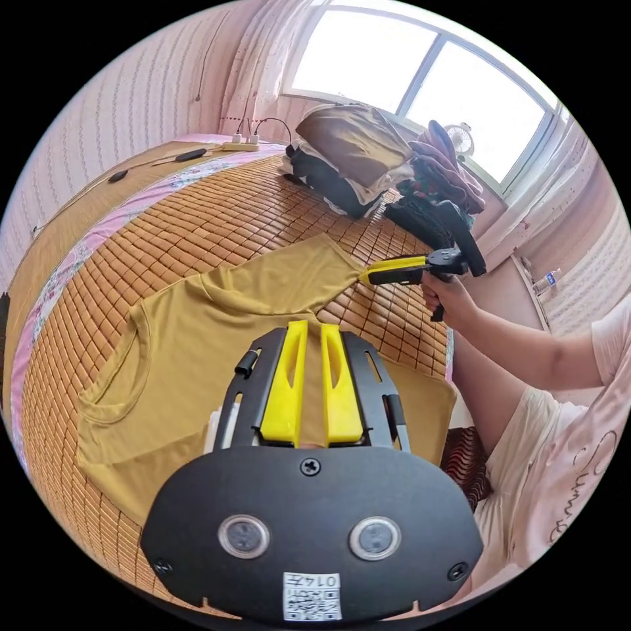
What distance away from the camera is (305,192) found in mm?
475

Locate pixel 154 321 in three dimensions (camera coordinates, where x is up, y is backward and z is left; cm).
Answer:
(0.1, -20.6, 23.5)

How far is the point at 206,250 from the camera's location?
290 mm

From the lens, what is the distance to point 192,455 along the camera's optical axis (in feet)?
0.50

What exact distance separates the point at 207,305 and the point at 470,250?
15.49 inches

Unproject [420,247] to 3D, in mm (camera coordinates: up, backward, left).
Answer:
(230, -497, -316)

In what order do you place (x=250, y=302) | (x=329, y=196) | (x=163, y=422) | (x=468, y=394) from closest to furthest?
(x=163, y=422) < (x=250, y=302) < (x=468, y=394) < (x=329, y=196)

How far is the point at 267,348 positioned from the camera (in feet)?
0.31

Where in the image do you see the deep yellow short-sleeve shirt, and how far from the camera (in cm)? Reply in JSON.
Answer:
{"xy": [198, 329], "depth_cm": 22.7}

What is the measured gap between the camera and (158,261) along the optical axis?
254 millimetres

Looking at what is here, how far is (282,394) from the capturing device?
0.243 ft

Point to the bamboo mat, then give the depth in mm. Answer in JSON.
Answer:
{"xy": [217, 217], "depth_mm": 340}

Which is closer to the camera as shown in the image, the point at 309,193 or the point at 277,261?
the point at 277,261

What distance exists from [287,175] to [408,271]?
0.52 m

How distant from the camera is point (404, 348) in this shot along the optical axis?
298 mm

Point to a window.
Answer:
(420, 84)

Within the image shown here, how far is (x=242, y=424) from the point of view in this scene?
6.0 cm

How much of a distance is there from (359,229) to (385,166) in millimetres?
177

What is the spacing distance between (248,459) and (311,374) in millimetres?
197

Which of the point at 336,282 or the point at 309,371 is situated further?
the point at 336,282
